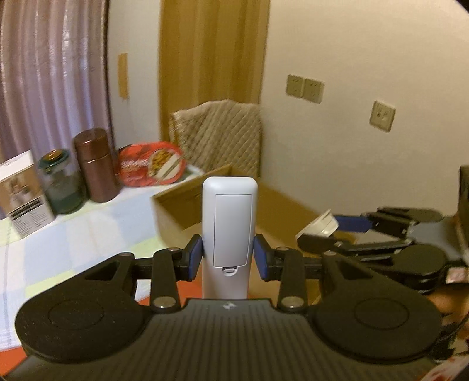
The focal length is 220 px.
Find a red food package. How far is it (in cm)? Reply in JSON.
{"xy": [158, 163], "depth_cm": 62.2}
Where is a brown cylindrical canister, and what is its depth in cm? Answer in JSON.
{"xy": [91, 147], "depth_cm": 47.7}
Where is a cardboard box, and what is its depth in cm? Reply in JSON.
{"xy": [282, 217], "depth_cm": 46.4}
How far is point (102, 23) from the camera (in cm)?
86.7
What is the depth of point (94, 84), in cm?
108.5
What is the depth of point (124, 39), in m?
0.747
